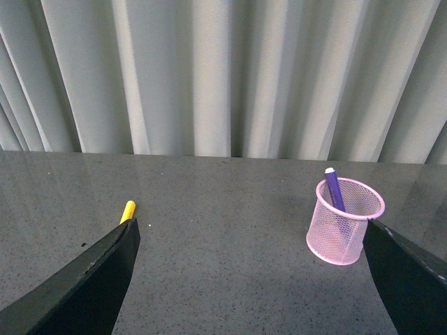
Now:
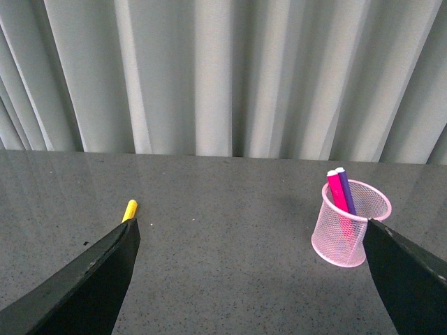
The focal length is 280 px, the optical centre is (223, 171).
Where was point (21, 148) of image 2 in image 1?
[18, 149]
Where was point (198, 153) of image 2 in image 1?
[196, 154]
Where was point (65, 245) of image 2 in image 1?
[62, 246]
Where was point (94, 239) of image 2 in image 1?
[92, 241]
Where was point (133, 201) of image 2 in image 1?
[131, 202]
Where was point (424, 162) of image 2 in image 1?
[422, 162]
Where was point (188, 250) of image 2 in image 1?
[187, 251]
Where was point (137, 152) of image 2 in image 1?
[135, 153]
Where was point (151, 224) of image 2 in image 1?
[149, 225]
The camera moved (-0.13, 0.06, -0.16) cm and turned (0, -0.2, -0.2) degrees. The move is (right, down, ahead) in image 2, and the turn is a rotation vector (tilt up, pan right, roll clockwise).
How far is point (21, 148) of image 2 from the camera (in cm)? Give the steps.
Match in image 1: (18, 149)
Lens distortion: small
Corrected for the turn = (18, 149) rotated by (0, 0.2, 0.2) degrees = (20, 148)
Shift in x = 20 - 21 = -1 px, too small to triangulate
Estimated depth ≈ 66.2 cm
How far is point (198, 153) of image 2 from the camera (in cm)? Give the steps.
Match in image 1: (196, 154)
Lens distortion: small
Corrected for the turn = (196, 154) rotated by (0, 0.2, 0.2) degrees = (197, 154)
Shift in x = 197 - 198 = -1 px, too small to triangulate
Estimated depth ≈ 68.1 cm
